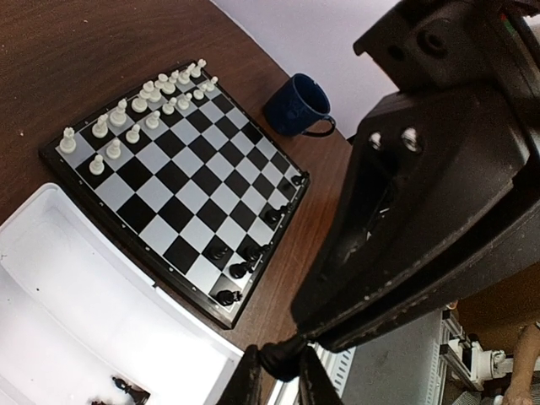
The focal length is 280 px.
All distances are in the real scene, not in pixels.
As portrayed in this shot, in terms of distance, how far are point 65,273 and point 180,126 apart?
0.222m

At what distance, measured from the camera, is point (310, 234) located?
1.469 ft

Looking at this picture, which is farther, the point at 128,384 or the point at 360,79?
the point at 360,79

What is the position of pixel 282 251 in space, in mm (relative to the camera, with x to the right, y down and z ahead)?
(7, 57, 398)

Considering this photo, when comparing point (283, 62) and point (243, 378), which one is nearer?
point (243, 378)

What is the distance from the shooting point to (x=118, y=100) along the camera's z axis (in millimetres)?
288

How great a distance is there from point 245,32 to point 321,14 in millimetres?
174

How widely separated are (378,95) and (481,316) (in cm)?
231.3

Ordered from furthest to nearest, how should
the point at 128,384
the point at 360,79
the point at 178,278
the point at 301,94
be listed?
the point at 360,79
the point at 301,94
the point at 178,278
the point at 128,384

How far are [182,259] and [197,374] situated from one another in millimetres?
123

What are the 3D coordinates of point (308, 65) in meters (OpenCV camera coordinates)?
(0.072, -0.339, 0.602)

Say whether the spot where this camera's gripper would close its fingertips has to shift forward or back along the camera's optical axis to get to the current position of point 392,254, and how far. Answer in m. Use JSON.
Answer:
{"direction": "back", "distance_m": 0.030}

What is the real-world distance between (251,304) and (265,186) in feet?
0.530

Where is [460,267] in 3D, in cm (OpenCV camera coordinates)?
(4.8, 1.5, 6.3)

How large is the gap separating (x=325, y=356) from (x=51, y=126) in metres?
0.461

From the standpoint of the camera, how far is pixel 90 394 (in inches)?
7.09

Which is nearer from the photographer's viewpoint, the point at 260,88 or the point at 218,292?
the point at 218,292

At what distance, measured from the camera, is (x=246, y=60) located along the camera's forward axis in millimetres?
517

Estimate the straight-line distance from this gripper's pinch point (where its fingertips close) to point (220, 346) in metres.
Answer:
0.197

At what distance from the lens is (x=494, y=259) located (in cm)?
6.0

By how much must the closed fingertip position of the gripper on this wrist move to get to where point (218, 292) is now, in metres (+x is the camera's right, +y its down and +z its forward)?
(-0.064, 0.035, 0.201)

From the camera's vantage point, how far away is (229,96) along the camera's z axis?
1.367 ft

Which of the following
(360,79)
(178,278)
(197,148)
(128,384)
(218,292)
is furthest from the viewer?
(360,79)

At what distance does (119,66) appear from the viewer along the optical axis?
1.050 feet

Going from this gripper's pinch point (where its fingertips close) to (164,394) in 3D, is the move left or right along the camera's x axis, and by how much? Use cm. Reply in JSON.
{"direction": "left", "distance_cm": 11.2}

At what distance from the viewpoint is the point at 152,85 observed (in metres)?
0.280

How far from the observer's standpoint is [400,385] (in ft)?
1.516
